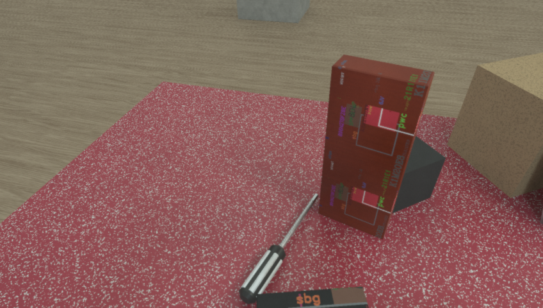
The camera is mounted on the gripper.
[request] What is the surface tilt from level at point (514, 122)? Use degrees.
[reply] 90°
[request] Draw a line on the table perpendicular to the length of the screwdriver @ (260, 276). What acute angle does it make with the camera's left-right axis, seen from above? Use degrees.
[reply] 33°
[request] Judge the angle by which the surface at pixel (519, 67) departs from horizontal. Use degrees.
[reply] 0°
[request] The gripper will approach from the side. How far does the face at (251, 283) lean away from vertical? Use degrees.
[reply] 83°
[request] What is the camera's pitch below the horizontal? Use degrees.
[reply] 39°
